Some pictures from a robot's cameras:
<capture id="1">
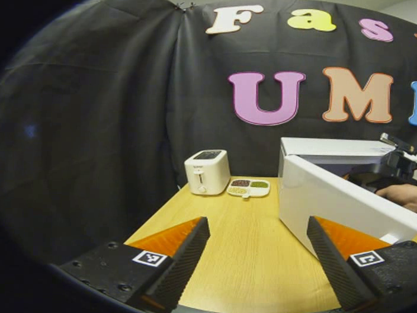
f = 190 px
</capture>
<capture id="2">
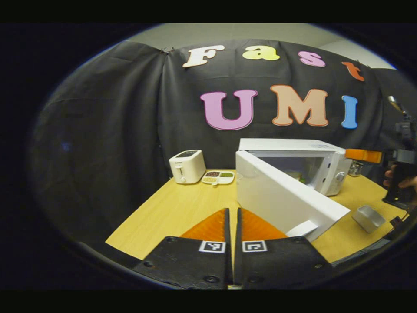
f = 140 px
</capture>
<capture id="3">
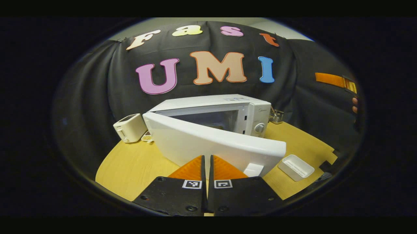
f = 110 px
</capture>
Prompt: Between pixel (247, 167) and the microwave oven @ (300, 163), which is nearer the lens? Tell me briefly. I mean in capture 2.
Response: Pixel (247, 167) sits closer.

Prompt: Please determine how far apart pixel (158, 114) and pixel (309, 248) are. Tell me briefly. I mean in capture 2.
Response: Roughly 0.90 metres.

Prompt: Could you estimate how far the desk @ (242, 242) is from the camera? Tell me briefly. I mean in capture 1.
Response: Its depth is about 0.41 metres.

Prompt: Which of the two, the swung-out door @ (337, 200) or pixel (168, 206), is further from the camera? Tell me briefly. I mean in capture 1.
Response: I think pixel (168, 206).

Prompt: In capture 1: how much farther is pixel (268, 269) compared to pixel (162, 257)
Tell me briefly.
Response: Estimated 0.22 metres.

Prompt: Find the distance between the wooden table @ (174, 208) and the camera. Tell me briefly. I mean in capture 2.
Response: The wooden table @ (174, 208) sits about 0.47 metres away.

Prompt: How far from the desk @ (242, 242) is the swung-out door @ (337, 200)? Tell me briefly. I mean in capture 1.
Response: My estimate is 0.27 metres.

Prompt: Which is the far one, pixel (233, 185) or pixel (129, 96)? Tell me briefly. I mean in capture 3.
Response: The more distant is pixel (129, 96).

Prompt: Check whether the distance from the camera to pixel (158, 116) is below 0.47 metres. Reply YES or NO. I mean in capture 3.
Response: YES.

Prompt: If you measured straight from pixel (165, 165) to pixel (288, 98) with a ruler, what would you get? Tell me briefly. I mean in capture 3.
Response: They're about 1.07 metres apart.

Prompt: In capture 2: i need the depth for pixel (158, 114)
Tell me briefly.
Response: Roughly 0.78 metres.

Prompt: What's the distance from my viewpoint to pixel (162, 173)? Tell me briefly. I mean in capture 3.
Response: Maybe 0.29 metres.

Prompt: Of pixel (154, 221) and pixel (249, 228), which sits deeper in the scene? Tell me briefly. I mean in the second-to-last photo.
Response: Pixel (154, 221) is deeper.

